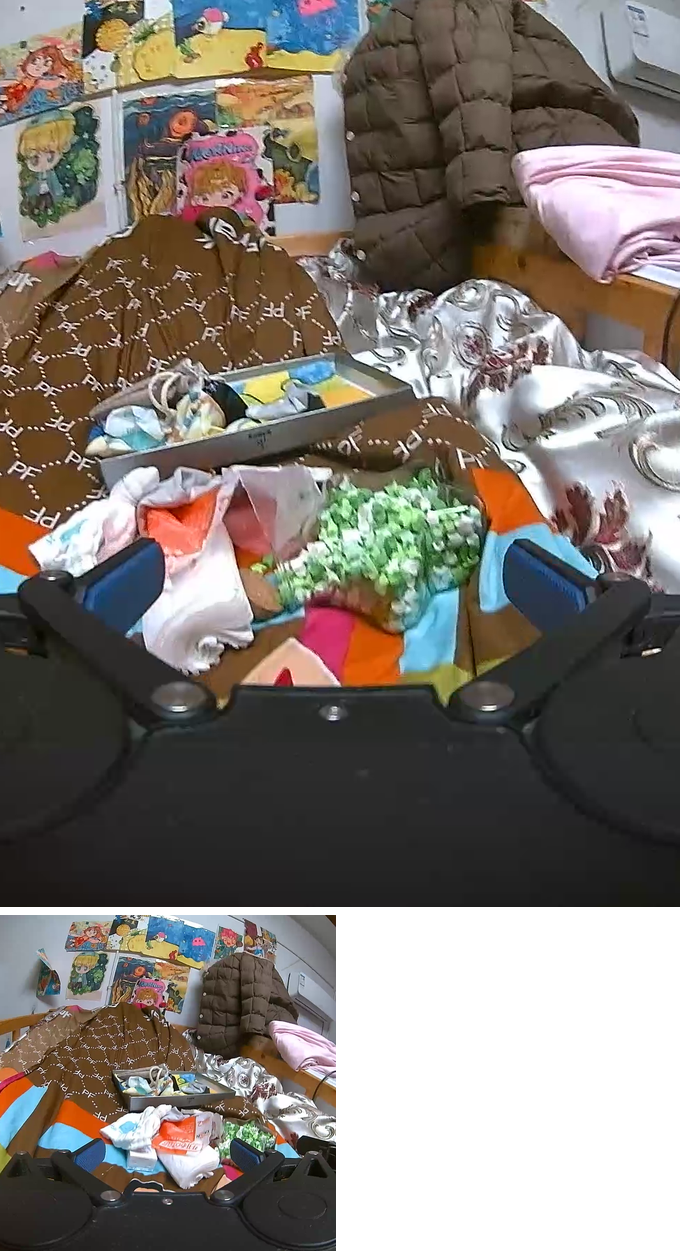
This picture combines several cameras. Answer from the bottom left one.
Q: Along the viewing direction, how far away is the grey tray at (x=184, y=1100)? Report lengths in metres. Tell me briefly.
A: Relative to the camera, the grey tray at (x=184, y=1100) sits at a depth of 0.534 m.
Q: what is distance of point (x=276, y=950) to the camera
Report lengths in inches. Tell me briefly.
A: Point (x=276, y=950) is at a depth of 51.5 in.
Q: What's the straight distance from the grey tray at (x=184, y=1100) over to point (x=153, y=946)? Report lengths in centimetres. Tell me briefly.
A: The real-world distance between the grey tray at (x=184, y=1100) and point (x=153, y=946) is approximately 121.9 cm.
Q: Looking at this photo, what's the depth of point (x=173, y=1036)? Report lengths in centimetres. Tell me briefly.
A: From the lens, point (x=173, y=1036) is about 91.3 cm away.
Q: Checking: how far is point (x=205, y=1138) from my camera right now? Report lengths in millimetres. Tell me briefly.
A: The distance from the camera to point (x=205, y=1138) is 336 mm.
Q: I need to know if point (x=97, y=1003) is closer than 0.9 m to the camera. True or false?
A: False.
